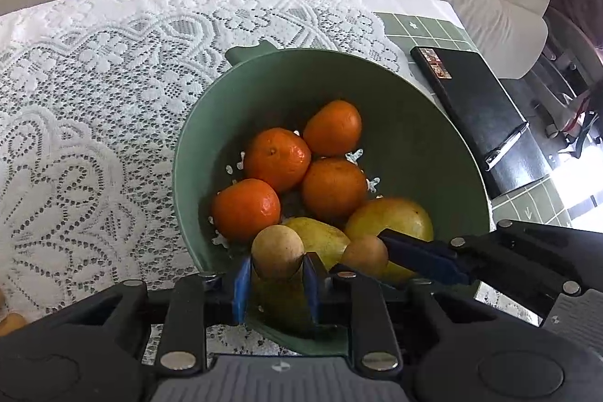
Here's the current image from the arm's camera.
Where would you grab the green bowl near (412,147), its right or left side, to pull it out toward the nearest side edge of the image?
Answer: right
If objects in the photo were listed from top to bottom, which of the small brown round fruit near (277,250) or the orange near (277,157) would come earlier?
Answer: the orange
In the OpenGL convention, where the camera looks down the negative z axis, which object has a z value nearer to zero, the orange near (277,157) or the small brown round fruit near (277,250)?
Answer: the small brown round fruit
